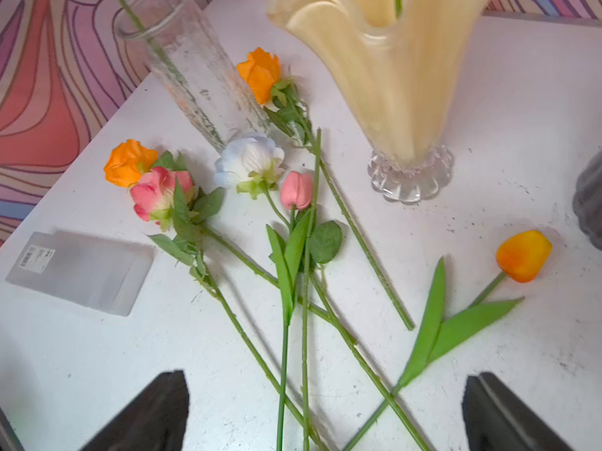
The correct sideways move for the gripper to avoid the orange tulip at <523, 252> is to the left.
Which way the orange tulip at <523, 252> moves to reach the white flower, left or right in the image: left.
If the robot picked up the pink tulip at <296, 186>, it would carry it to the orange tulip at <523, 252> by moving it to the right in the frame.
